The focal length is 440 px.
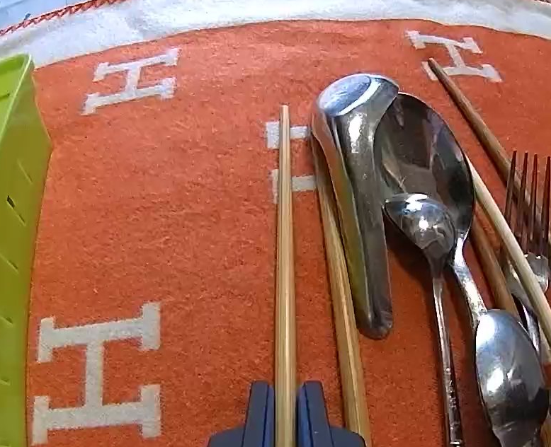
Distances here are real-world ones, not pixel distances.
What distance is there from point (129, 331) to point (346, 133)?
102 mm

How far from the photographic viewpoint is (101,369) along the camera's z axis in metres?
0.13

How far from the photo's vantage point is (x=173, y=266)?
0.15 metres

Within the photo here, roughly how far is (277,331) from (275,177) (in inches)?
2.52

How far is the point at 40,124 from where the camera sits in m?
0.17

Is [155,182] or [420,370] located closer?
[420,370]

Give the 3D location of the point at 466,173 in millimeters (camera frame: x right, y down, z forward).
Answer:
(72, -21, 153)

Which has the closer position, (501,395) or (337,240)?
(501,395)

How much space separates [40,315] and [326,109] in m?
0.13

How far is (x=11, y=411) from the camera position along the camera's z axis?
108 millimetres

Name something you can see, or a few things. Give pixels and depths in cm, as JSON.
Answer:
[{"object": "bamboo chopstick", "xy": [284, 245], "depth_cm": 15.1}]

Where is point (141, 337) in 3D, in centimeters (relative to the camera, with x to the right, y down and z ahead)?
(-4.4, 3.6, 13.4)

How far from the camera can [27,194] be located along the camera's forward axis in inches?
5.97

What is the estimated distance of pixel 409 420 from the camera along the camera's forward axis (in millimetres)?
118

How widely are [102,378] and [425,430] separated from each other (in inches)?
4.09

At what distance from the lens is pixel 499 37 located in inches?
9.54

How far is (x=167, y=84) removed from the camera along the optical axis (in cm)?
20.5

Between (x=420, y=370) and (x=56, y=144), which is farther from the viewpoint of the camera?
(x=56, y=144)
